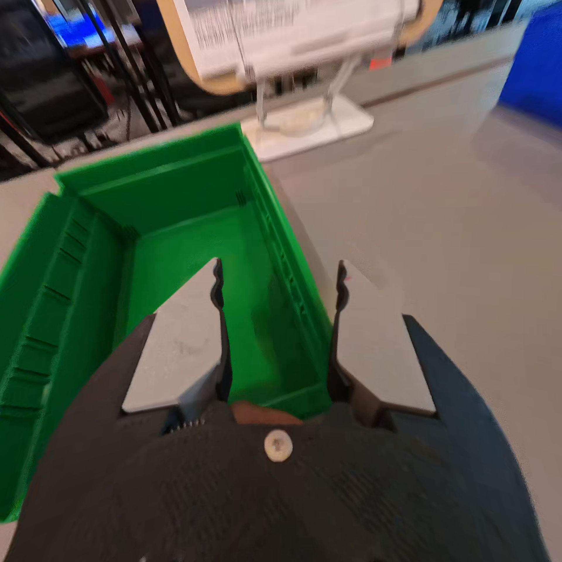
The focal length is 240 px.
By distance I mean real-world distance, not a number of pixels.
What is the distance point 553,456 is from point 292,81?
251.0cm

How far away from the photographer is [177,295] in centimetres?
10.0

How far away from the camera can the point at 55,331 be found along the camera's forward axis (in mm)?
194

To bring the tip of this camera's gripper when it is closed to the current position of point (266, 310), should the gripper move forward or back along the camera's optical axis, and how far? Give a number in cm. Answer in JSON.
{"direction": "forward", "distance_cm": 9.0}

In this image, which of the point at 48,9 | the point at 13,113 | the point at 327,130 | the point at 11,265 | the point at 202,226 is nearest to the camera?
the point at 11,265

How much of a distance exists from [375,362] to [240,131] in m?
0.281

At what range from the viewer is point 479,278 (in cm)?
22.8

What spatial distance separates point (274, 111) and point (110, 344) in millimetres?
519

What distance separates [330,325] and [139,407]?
0.298 feet

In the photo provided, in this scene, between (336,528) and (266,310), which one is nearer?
(336,528)

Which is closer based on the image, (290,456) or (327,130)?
(290,456)

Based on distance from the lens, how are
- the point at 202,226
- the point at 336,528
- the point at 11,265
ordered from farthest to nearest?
the point at 202,226, the point at 11,265, the point at 336,528

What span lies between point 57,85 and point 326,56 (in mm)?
2081

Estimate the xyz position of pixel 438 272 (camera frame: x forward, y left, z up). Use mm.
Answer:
(238, -159, 9)

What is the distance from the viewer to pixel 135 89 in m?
1.434

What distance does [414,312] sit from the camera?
219 mm

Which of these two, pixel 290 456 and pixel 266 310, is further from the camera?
pixel 266 310

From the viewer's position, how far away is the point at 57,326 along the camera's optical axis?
0.646ft

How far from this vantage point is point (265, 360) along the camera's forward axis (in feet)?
0.706

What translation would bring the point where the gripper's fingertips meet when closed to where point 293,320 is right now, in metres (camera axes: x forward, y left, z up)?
(0.078, -0.013, -0.053)

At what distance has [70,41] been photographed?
1512 mm

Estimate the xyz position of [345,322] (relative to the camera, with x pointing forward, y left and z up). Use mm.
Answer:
(87, -24, -15)

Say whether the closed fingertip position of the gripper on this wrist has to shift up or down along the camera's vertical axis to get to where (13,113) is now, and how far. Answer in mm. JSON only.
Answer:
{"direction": "up", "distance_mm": 989}

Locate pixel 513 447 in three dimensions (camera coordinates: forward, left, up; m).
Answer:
(0.158, -0.156, -0.112)

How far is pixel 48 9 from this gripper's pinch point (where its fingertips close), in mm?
3229

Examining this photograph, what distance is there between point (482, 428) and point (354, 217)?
27.2cm

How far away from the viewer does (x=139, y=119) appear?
2.672 m
